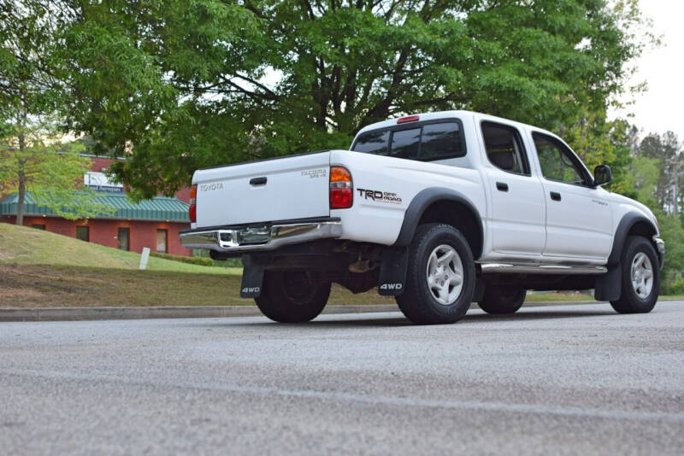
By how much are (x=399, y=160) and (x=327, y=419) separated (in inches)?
206

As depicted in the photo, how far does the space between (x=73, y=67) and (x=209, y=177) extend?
19.8ft

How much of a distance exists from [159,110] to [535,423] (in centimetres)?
1261

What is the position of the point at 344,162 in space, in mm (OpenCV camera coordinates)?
(28, -606, 7848)

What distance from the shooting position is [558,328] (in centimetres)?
830

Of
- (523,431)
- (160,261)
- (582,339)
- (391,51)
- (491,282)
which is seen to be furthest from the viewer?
(160,261)

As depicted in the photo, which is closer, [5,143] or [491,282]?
[491,282]

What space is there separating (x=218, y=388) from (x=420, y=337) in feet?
10.0

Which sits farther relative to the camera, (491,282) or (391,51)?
(391,51)

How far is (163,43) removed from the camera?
55.5 feet

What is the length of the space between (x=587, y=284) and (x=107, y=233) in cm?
4634

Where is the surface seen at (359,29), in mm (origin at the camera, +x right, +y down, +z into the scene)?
(363, -4113, 17531)

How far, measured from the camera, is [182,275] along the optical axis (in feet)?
63.3

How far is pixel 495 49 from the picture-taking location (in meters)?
18.0

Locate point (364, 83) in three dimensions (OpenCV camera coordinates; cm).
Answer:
(51, -326, 1908)

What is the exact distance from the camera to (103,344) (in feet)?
23.1

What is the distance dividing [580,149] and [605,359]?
28793mm

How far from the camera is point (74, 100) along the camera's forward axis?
48.8 ft

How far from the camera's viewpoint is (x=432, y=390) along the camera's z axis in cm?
420

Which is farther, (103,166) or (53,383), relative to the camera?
(103,166)

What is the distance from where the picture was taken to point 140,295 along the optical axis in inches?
605

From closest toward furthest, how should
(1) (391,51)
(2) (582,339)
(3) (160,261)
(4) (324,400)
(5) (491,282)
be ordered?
(4) (324,400), (2) (582,339), (5) (491,282), (1) (391,51), (3) (160,261)

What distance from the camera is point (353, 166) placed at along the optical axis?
310 inches
